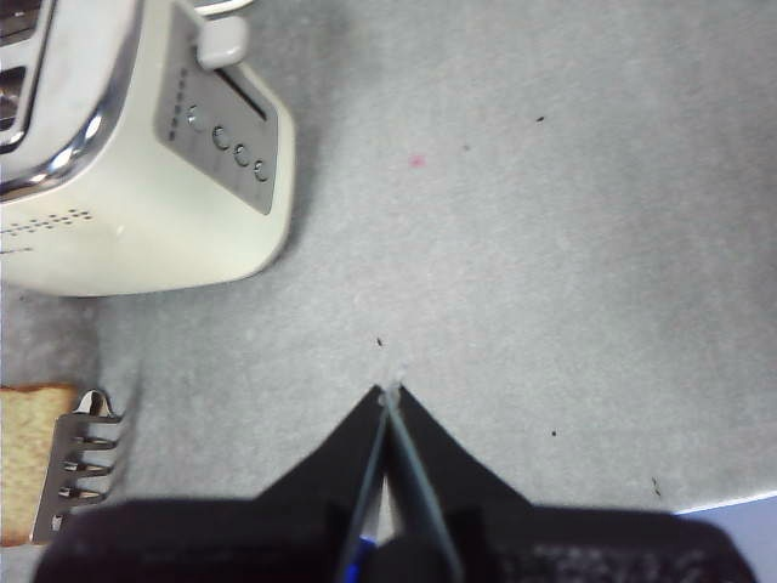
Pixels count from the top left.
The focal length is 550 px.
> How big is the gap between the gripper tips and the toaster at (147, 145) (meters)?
0.209 meters
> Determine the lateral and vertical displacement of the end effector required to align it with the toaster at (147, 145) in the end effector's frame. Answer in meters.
Left 0.123 meters, up 0.041 meters
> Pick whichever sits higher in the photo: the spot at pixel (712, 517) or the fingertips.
The fingertips
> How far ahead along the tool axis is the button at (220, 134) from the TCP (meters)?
0.217 meters
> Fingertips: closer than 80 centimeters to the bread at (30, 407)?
Yes
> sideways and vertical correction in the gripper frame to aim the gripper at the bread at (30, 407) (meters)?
Left 0.279 meters, down 0.163 meters
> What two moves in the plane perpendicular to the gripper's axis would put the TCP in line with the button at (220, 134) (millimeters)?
Left 103 millimeters, up 41 millimeters
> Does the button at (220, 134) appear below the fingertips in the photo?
No
